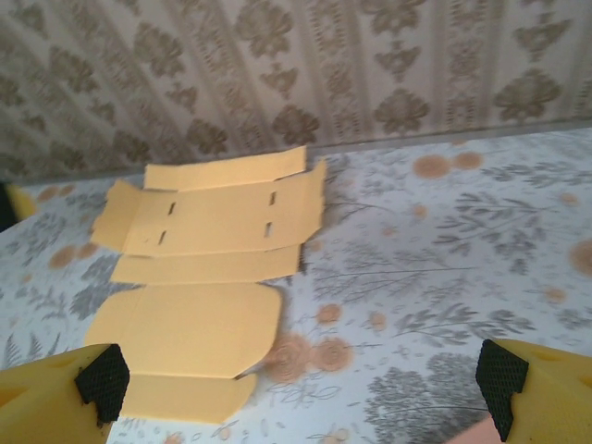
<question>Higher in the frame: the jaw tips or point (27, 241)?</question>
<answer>point (27, 241)</answer>
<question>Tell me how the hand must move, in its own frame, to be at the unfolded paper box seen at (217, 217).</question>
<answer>10.1cm to the left, 11.7cm down, 34.7cm forward</answer>
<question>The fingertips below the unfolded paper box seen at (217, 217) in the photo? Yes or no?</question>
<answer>yes</answer>
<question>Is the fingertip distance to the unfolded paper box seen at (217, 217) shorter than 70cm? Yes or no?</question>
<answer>yes</answer>
